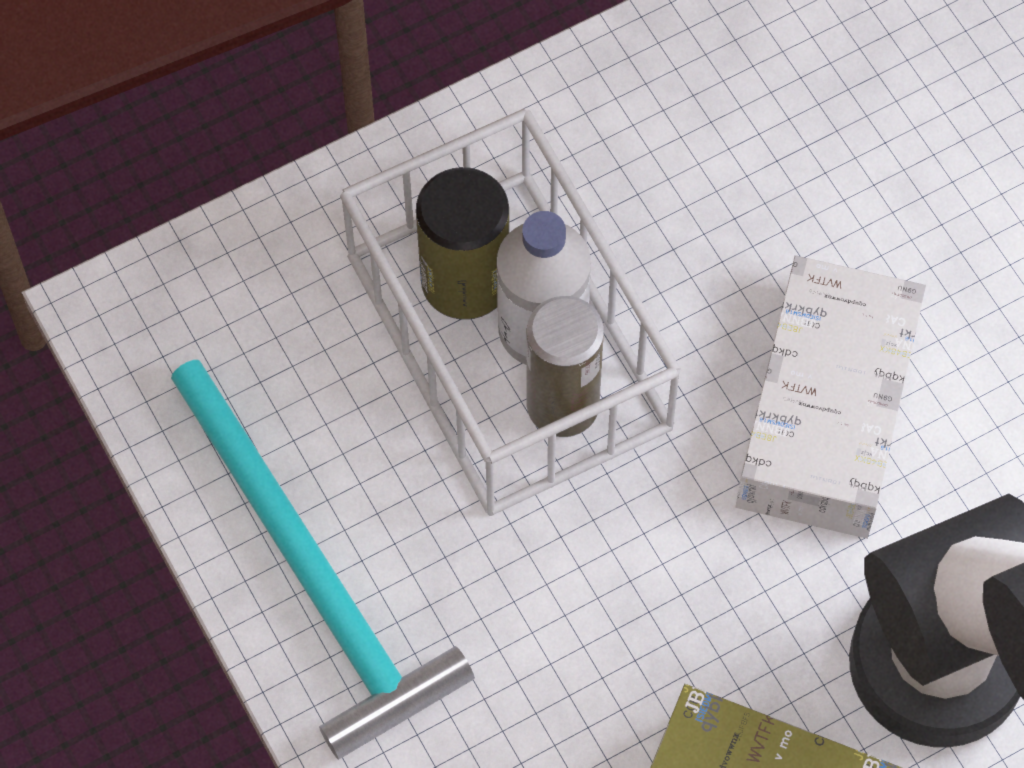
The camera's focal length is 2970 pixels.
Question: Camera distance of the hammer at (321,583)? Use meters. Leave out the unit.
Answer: 2.08

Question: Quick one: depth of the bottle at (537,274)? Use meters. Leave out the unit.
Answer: 2.06

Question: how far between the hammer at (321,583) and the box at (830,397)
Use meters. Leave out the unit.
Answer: 0.38

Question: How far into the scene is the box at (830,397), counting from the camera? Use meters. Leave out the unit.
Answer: 2.10

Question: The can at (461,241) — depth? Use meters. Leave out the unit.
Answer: 2.08

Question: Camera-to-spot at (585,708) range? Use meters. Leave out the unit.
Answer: 2.07

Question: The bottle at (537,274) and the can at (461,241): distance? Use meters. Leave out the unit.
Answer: 0.06

